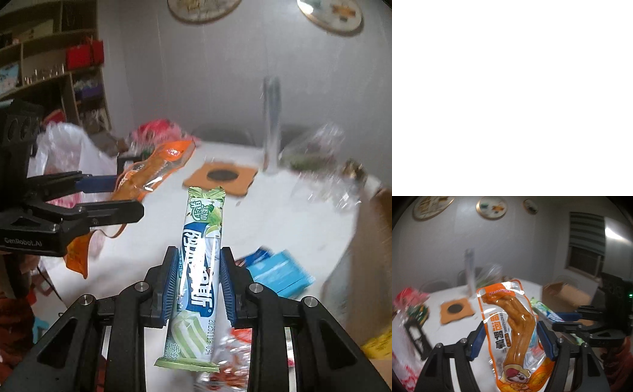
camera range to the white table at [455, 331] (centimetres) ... 31
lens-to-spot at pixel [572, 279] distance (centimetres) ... 102
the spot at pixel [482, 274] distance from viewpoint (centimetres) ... 60
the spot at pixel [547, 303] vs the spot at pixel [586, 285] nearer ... spot at pixel [547, 303]
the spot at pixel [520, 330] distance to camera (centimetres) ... 10
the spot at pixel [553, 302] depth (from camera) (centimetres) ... 29
